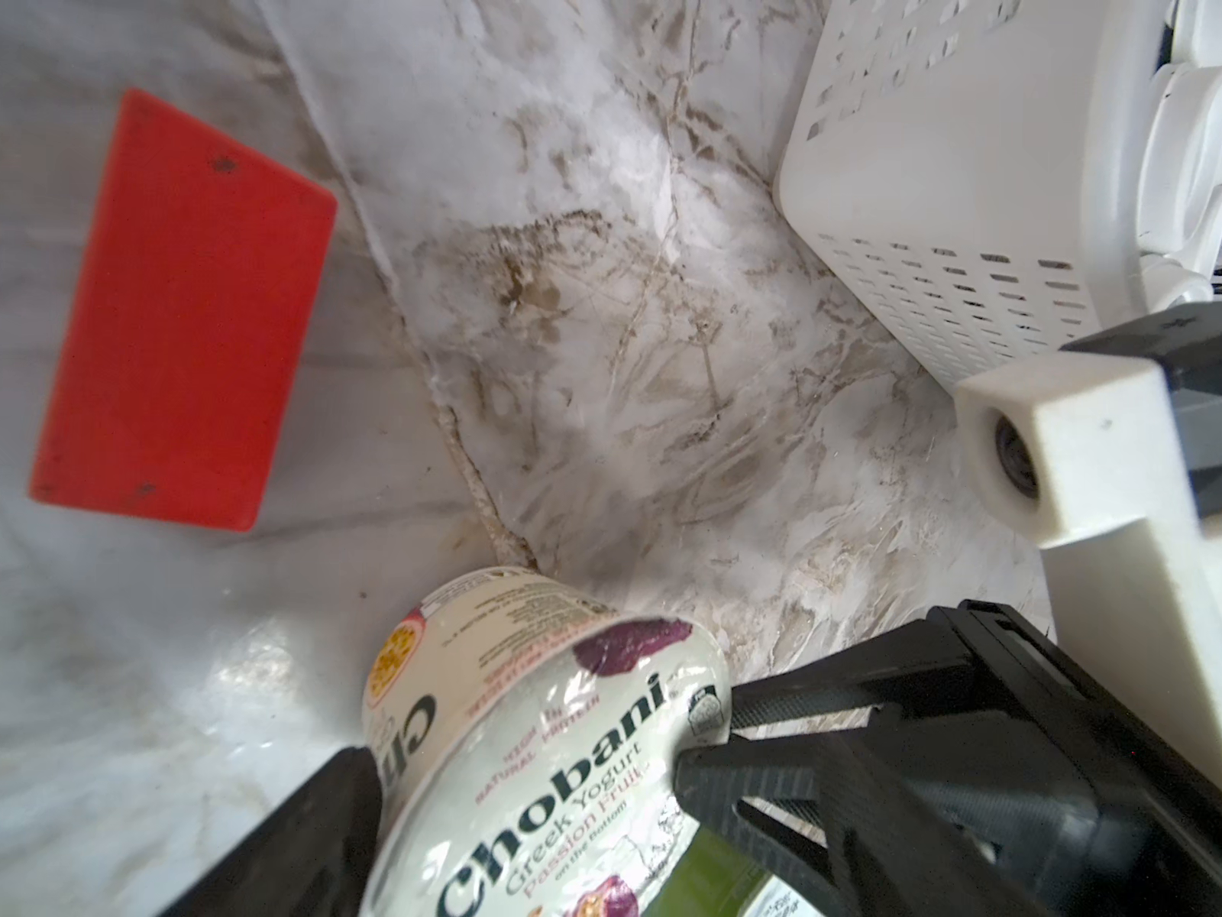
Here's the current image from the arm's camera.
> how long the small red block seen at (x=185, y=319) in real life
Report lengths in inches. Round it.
approximately 2 in
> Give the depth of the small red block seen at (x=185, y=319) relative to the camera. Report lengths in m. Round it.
approximately 0.08 m
